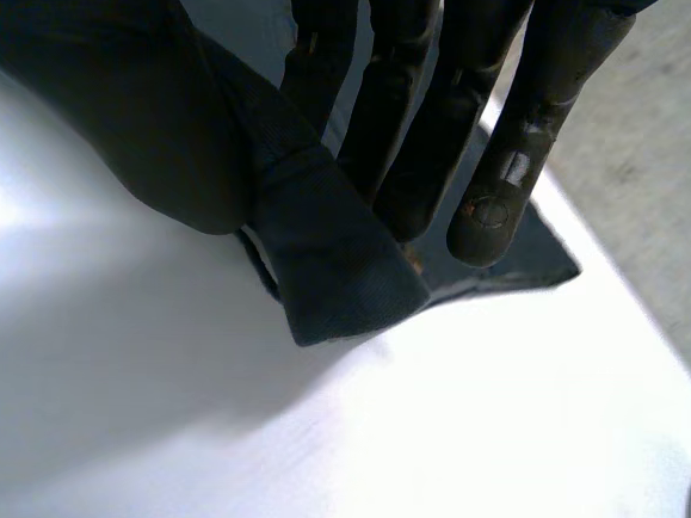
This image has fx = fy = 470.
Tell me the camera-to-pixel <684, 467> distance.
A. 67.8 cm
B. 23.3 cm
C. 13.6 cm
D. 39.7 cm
D.
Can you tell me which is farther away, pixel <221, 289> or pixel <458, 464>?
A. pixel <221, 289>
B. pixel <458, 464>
B.
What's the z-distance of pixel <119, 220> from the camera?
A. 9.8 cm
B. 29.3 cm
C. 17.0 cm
C.
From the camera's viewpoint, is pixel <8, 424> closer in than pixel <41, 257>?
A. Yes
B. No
A.
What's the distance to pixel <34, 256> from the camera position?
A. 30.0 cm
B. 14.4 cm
B.
